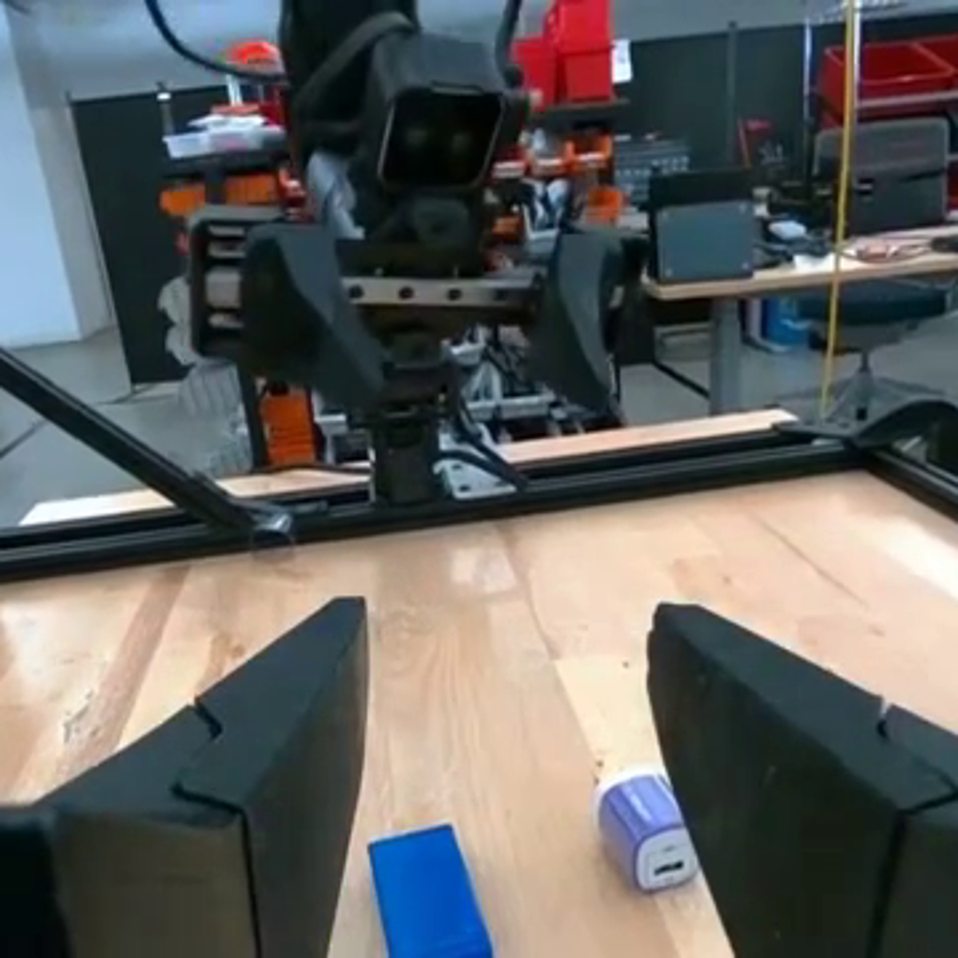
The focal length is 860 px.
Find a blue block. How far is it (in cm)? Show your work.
Location: (424, 887)
Edges: (379, 908), (473, 888)
Span in the image = sqrt((473 - 379)^2 + (908 - 888)^2) = 96 px
Real span ≈ 3.5 cm
Depth = focal length * real span / span in the image = 860 * 3.5 / 96 = 31.4 cm
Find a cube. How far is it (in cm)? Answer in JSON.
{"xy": [642, 826], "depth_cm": 31.6}
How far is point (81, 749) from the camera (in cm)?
44.8
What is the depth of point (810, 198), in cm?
281.7
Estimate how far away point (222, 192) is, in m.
2.423
